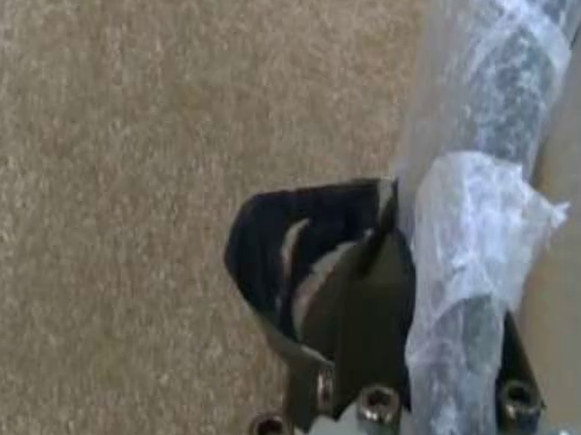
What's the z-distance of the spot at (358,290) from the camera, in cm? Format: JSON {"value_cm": 12.6}
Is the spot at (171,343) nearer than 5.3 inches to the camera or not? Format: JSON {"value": false}
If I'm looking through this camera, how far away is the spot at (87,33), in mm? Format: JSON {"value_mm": 370}
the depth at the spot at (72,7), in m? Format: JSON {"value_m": 0.373}
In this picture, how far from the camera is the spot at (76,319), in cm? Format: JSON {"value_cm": 31.5}
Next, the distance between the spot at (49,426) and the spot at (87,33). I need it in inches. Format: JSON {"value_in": 7.3}
